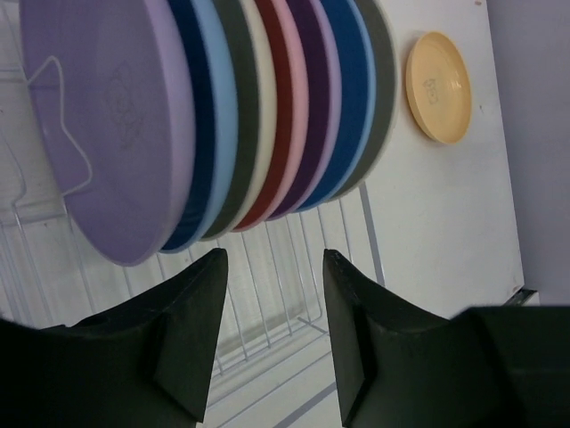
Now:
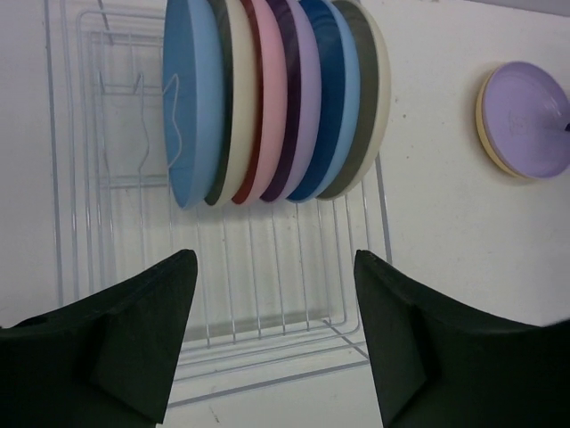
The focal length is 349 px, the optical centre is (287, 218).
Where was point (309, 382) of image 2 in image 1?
[295, 381]
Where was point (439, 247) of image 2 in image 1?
[385, 219]
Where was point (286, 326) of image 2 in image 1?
[268, 333]
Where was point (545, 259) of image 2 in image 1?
[455, 213]
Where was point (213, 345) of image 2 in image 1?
hidden
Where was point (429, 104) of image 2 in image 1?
hidden
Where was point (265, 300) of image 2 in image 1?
[244, 314]
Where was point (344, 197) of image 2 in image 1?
hidden
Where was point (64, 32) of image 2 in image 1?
out of view
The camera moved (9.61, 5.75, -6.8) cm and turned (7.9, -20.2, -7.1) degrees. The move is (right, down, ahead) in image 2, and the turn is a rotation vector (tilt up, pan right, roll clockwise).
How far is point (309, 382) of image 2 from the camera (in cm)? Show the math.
Match in image 1: (295, 381)
Lens distortion: small
With the camera's turn undone = (295, 381) rotated by (-7.9, 20.2, 7.1) degrees = (403, 466)
Shift in x = 403 - 309 = 94 px
Pixels from centre = 403 - 287 = 116 px
Depth = (focal length · move right - pixels from centre · move ahead) / shift = (349 · 9.61 - 116 · (-6.8)) / 94 = (3353.89 - (-788.8)) / 94 = 4142.69 / 94 = 44.1 cm
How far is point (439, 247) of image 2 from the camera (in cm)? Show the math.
Match in image 1: (385, 219)
Lens distortion: small
With the camera's turn undone = (385, 219) rotated by (-7.9, 20.2, 7.1) degrees = (538, 296)
Shift in x = 538 - 439 = 99 px
Pixels from centre = 538 - 287 = 251 px
Depth = (focal length · move right - pixels from centre · move ahead) / shift = (349 · 9.61 - 251 · (-6.8)) / 99 = (3353.89 - (-1706.8)) / 99 = 5060.69 / 99 = 51.1 cm
